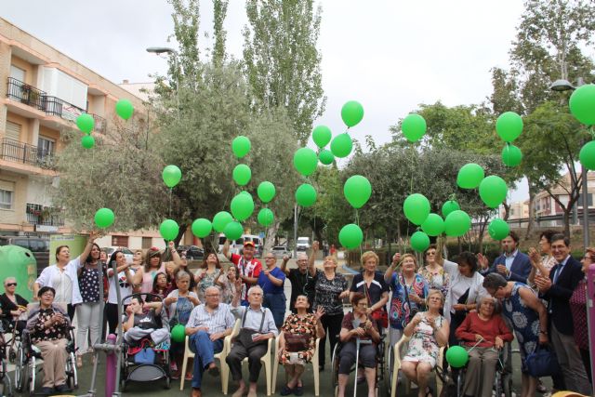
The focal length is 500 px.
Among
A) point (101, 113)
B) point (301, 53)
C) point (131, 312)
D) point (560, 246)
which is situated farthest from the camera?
point (101, 113)

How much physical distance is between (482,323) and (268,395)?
2.39 metres

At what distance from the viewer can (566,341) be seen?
14.9 feet

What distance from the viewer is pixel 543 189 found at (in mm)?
18297

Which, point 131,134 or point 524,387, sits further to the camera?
point 131,134

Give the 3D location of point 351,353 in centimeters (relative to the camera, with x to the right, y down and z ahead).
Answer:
(57, 162, 518)

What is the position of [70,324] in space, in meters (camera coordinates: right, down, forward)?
(-2.61, 1.44, 5.71)

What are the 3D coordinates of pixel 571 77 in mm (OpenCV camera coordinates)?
(12304, -5431, 22359)

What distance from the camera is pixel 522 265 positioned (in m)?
5.60

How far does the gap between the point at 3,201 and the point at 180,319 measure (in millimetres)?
19128

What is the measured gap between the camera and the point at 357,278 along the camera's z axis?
19.1 feet

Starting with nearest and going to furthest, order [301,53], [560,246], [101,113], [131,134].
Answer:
[560,246]
[131,134]
[301,53]
[101,113]

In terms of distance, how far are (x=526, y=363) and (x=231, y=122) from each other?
428 inches

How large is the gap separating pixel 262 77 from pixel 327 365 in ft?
50.3

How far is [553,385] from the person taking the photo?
4891 mm

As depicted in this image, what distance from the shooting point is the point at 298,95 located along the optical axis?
66.9 feet

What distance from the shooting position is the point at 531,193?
23953 mm

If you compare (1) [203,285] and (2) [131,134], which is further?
(2) [131,134]

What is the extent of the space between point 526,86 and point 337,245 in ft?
88.0

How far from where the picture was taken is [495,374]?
4.65 metres

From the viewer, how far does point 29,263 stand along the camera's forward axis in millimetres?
8883

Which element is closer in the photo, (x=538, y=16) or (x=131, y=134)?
(x=131, y=134)

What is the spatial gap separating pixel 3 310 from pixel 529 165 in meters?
12.3
